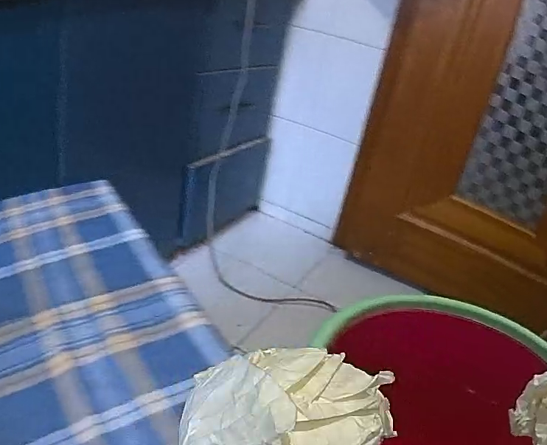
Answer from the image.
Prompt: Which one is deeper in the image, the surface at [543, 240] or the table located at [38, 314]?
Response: the surface at [543, 240]

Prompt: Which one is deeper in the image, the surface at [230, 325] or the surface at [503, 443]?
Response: the surface at [230, 325]

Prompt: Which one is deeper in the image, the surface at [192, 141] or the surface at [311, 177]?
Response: the surface at [311, 177]

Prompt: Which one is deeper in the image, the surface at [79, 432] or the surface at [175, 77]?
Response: the surface at [175, 77]

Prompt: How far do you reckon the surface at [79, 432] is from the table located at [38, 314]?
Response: about 96 millimeters

